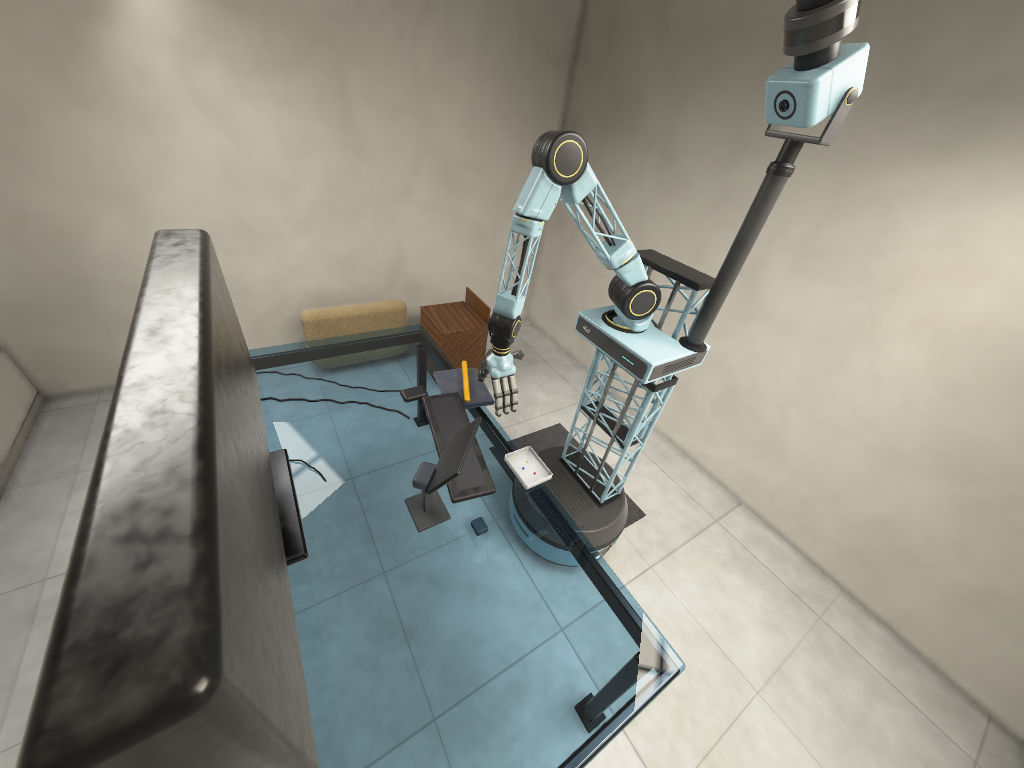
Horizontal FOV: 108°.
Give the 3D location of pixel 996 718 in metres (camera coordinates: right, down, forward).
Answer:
(2.099, 1.449, 1.612)

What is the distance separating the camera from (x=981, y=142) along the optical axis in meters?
1.315

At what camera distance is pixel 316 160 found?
226.2 centimetres

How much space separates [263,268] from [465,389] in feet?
5.908

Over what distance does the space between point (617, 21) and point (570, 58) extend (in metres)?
0.415

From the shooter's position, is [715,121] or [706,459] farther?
[706,459]

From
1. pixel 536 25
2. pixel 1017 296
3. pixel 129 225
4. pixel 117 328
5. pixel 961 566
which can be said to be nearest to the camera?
pixel 1017 296

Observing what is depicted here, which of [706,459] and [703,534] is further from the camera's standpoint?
[706,459]

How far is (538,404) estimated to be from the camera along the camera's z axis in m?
2.870

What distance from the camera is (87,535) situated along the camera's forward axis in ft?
1.437

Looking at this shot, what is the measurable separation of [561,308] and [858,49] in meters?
2.710

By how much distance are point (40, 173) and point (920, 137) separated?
3799 millimetres

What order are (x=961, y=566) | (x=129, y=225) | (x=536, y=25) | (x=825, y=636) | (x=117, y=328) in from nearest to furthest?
(x=961, y=566) → (x=825, y=636) → (x=129, y=225) → (x=117, y=328) → (x=536, y=25)

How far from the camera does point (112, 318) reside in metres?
2.190

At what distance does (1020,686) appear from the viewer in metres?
1.531

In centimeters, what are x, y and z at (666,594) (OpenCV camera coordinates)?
(76.7, 104.5, 184.7)

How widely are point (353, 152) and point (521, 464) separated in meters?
2.234

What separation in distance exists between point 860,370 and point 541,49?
109.11 inches

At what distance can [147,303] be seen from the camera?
0.829 m

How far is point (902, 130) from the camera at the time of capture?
1.463m

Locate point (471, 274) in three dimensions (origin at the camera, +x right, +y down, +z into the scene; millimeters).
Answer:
(-359, -972, 3302)

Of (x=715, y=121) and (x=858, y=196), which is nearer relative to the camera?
(x=858, y=196)

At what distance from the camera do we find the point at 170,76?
1.784 metres
